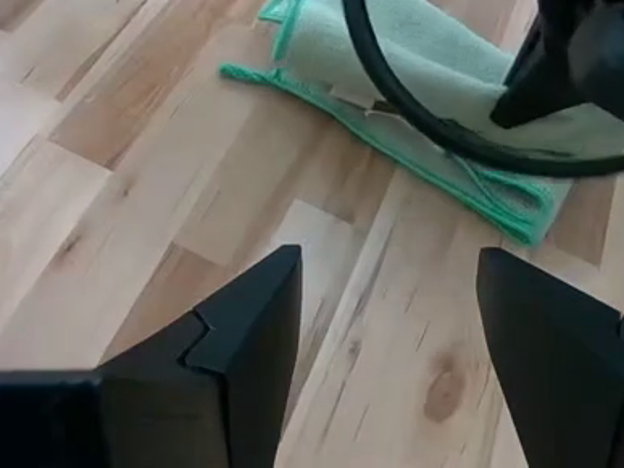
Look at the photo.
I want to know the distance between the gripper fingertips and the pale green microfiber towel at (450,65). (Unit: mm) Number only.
223
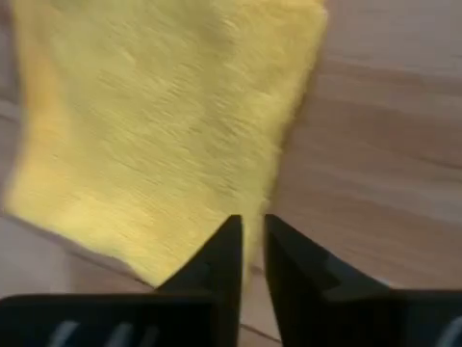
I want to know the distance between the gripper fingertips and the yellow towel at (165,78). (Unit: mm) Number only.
87
